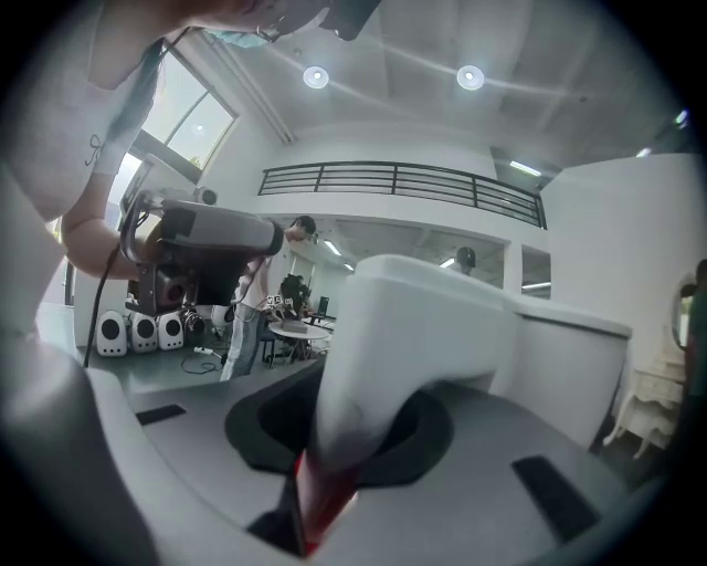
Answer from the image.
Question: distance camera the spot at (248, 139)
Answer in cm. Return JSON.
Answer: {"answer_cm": 232.1}

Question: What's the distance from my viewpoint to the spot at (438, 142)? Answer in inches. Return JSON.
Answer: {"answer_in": 89.0}

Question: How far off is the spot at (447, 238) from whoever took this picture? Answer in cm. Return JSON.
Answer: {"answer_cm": 262.1}

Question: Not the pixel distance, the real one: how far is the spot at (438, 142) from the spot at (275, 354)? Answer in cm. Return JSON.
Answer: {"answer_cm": 464.6}

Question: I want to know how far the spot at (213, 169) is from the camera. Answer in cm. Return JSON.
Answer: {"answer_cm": 201.8}

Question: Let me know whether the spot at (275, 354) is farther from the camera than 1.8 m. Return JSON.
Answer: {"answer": true}

